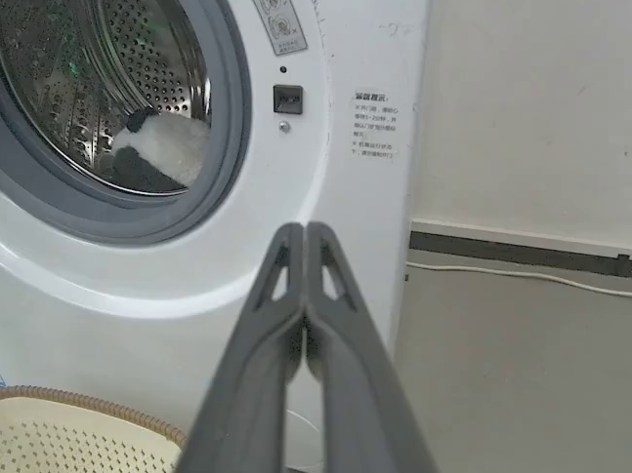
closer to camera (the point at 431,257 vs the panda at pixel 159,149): The panda at pixel 159,149
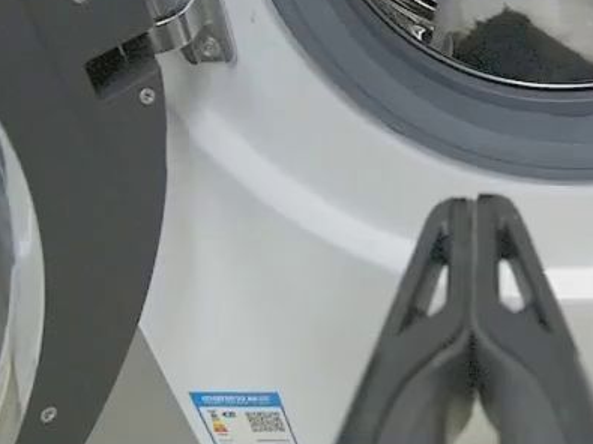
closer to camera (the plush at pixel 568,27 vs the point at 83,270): The point at 83,270
